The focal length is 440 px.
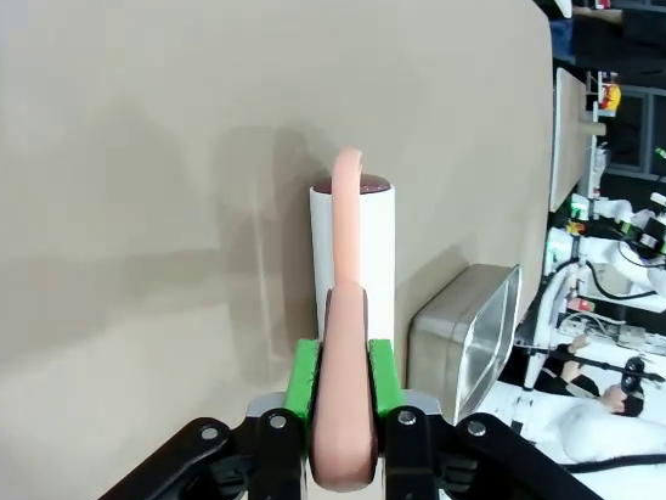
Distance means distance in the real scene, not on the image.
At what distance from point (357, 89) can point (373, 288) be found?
123 mm

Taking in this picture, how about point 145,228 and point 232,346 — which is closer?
point 145,228

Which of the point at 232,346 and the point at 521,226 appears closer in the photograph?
the point at 232,346

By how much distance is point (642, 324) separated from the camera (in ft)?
12.750

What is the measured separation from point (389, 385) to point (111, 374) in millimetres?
109

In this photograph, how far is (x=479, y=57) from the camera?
419mm

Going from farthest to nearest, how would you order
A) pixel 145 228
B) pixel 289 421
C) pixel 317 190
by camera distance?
pixel 317 190 → pixel 145 228 → pixel 289 421

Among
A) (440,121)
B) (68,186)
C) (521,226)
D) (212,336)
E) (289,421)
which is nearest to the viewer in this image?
(289,421)

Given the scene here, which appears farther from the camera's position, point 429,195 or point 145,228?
point 429,195

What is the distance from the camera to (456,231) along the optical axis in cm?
42.6

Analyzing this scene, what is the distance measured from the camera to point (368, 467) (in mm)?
112

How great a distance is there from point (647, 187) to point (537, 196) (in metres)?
3.995

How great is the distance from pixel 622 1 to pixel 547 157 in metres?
4.226

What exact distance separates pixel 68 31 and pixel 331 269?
0.163 m

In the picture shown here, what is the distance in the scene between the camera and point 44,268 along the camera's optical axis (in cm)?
12.9

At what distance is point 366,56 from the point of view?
259mm

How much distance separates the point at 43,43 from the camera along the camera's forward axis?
0.113m

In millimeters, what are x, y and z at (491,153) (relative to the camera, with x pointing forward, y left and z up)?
(487, -185, 112)

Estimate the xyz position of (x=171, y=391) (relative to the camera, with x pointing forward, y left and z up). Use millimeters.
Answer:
(182, 72, -63)

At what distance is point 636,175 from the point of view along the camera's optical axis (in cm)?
367.0

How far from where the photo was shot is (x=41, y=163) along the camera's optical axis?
0.404 ft

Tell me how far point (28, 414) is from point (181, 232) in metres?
0.097

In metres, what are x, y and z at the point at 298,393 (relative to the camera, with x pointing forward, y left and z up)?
(0.128, 0.010, -0.043)
